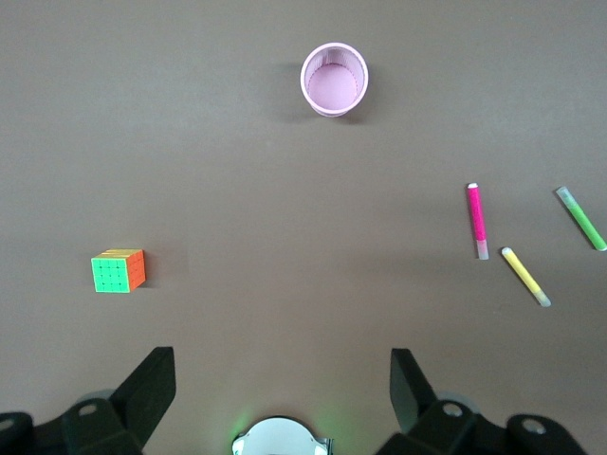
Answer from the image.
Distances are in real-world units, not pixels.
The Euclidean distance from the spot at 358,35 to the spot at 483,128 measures 24.5 cm.
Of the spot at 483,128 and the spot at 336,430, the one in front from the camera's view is the spot at 483,128.
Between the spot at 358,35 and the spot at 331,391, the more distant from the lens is the spot at 331,391.
